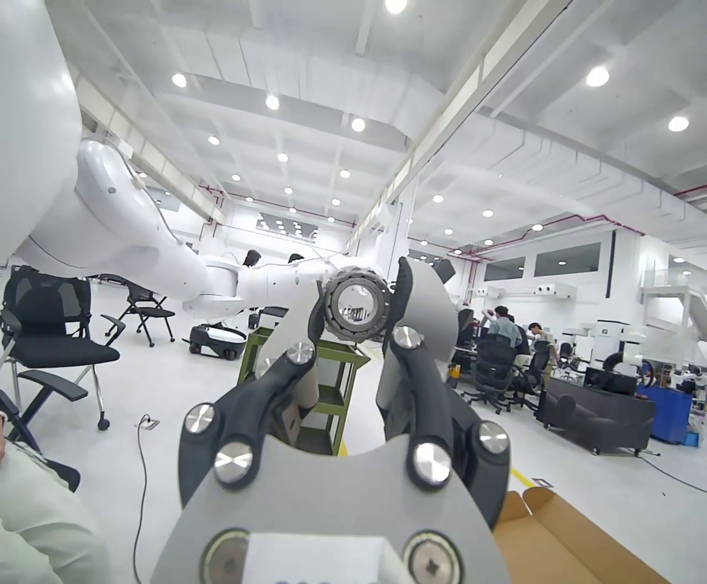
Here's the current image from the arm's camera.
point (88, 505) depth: 0.9 m
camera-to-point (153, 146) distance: 5.7 m
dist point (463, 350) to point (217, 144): 6.3 m
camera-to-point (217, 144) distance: 5.6 m
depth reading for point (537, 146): 3.8 m
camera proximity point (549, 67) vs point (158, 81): Point (549, 67)
